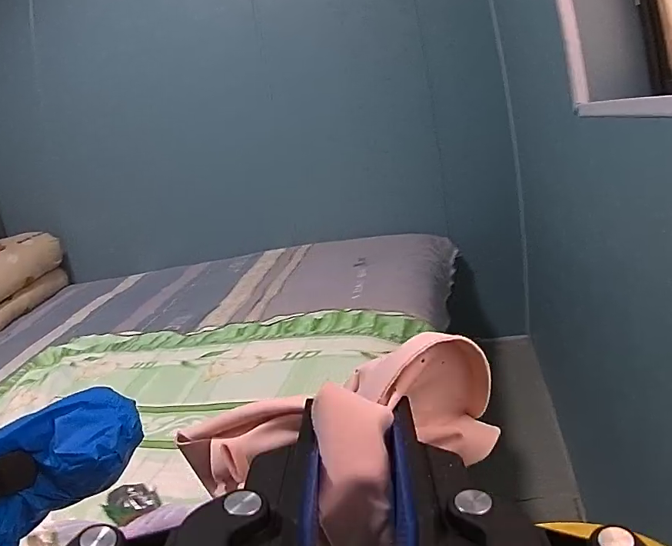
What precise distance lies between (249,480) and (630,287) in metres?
0.698

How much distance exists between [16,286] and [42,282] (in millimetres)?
173

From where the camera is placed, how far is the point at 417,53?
1509mm

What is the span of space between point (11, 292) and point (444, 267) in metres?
1.743

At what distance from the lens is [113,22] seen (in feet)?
5.557

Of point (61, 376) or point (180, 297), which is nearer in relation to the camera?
point (61, 376)

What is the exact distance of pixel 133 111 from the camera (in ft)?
5.903

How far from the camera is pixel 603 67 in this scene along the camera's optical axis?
711 millimetres

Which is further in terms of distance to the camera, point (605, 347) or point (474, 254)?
point (474, 254)

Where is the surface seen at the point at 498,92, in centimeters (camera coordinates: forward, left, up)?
(148.8, -55.7, 63.1)

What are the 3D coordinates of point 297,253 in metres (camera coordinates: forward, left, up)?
(1.683, 0.136, 0.070)

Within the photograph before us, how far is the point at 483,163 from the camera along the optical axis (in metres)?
1.578

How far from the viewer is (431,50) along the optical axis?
1.496 m

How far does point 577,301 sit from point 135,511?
0.939 m

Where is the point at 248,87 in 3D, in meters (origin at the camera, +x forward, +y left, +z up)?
(1.674, 0.333, 0.703)

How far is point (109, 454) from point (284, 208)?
164.3 centimetres

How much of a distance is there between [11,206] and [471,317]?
2370mm

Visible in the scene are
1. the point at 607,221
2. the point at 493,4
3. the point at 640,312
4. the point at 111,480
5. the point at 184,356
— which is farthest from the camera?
the point at 493,4

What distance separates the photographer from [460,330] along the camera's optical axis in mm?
1791

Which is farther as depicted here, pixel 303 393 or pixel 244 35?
pixel 244 35

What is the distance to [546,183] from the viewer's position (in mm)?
1153

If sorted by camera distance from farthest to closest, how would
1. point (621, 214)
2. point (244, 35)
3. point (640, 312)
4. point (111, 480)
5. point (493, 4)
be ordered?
point (244, 35) > point (493, 4) > point (621, 214) > point (640, 312) > point (111, 480)

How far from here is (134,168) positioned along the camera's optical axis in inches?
73.92
